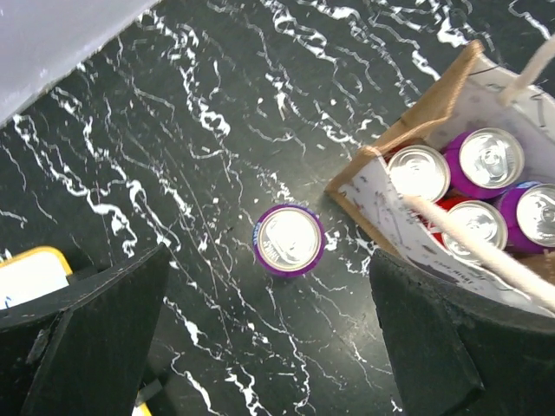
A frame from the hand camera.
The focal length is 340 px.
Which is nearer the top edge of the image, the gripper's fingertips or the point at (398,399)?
The gripper's fingertips are nearer the top of the image than the point at (398,399).

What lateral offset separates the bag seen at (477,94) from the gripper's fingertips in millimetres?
The TCP must translate sideways to align with the bag, by 179mm to the right.

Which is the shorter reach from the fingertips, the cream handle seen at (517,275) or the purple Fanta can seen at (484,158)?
Of the cream handle seen at (517,275) and the purple Fanta can seen at (484,158), the one the claw is nearest to is the cream handle.

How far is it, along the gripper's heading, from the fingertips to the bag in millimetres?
Along the gripper's pointing direction, the bag lies ahead of the fingertips by 184mm.

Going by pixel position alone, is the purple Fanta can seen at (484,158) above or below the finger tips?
The purple Fanta can seen at (484,158) appears above the finger tips in the photo.

